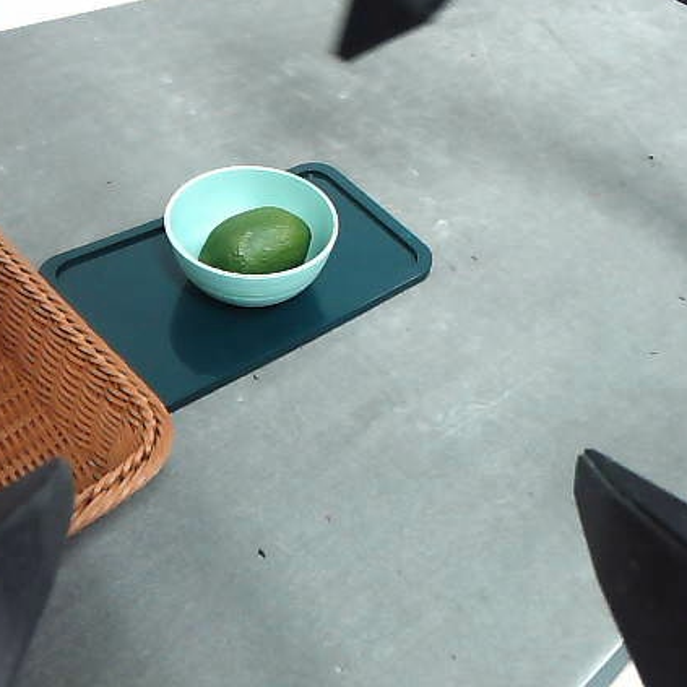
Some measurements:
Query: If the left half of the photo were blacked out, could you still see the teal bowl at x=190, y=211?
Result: no
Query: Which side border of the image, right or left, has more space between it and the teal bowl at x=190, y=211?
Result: right
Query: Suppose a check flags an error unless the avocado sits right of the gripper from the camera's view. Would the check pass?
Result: no
